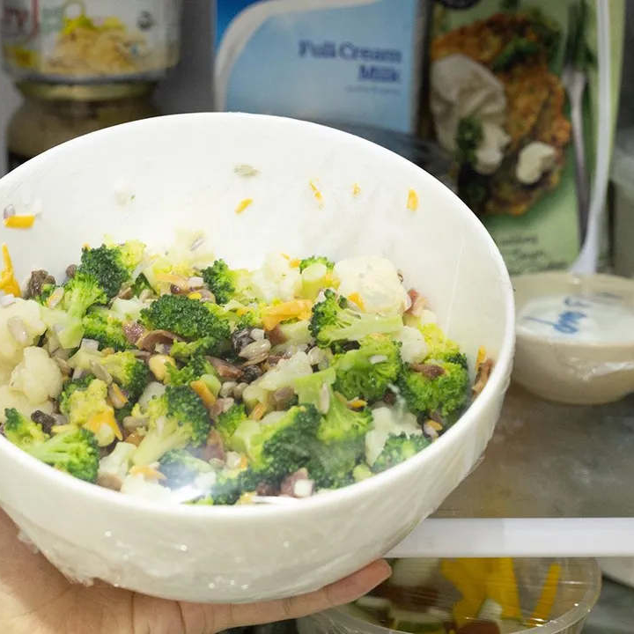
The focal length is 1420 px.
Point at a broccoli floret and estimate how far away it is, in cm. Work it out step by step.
Position in the image: (347, 322)
Opposite edges: (311, 319), (402, 327)
Size in pixels = √((402 − 311)² + (327 − 319)²) = 91 px
Physical size ≈ 3.6 cm
Depth = focal length × physical size / size in pixels = 1420 × 3.6 / 91 = 56.2 cm
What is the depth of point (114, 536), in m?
0.469
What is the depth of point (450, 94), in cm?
78.6
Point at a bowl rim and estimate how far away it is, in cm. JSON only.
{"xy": [214, 512], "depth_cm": 45.8}
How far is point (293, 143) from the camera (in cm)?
61.0
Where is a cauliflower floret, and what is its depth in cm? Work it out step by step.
Position in the image: (372, 284)
Opposite edges: (337, 262), (407, 305)
Size in pixels = √((407 − 337)² + (305 − 262)²) = 82 px
Physical size ≈ 3.3 cm
Depth = focal length × physical size / size in pixels = 1420 × 3.3 / 82 = 57.1 cm
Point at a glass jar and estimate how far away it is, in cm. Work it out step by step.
Position in the image: (71, 114)
Opposite edges: (9, 131), (151, 92)
Size in pixels = √((151 − 9)² + (131 − 92)²) = 147 px
Physical size ≈ 8.1 cm
Depth = focal length × physical size / size in pixels = 1420 × 8.1 / 147 = 78.2 cm
